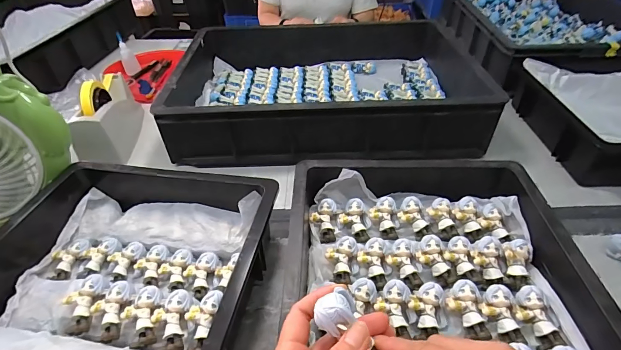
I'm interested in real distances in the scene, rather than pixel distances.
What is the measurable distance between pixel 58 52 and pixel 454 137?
3.026 ft

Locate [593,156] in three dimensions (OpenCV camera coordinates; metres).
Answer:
(0.429, -0.028, 0.520)

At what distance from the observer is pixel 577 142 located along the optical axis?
0.545 meters

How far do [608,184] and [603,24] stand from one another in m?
0.536

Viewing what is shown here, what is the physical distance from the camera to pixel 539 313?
1.167 ft

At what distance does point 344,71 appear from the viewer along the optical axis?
829mm

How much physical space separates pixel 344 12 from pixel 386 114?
75.6cm

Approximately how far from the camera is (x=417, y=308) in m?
0.365

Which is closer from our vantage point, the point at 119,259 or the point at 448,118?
the point at 119,259

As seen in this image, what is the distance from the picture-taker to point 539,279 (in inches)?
15.62

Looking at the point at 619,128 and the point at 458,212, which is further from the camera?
the point at 619,128

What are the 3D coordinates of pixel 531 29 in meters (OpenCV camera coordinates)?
(0.569, -0.374, 0.884)

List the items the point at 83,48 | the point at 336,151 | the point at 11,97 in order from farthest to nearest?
the point at 83,48 → the point at 336,151 → the point at 11,97

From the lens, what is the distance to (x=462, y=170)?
1.632 ft

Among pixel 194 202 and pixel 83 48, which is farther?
pixel 83 48

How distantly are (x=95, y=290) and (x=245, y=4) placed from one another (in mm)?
2066

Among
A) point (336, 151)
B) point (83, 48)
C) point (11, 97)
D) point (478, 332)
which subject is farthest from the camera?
point (83, 48)

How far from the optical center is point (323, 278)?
408mm

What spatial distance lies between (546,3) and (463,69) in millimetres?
601

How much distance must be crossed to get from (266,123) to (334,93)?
244 millimetres

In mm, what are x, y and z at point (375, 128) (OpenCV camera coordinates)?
(110, -79, 580)

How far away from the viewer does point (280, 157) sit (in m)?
0.609

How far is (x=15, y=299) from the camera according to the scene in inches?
15.25
